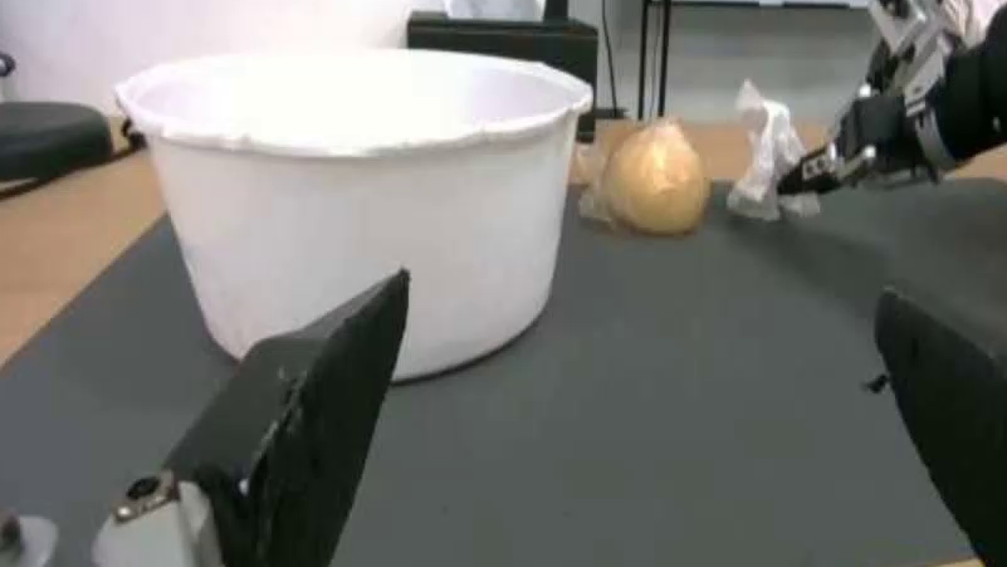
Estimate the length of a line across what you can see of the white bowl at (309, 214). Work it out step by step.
True span ≈ 18.5 cm
Edge pixels: (170, 214), (562, 214)
Span in pixels = 562 − 170 = 392 px
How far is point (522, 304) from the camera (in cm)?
32.6
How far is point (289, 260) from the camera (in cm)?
26.4
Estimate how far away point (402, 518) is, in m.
0.225
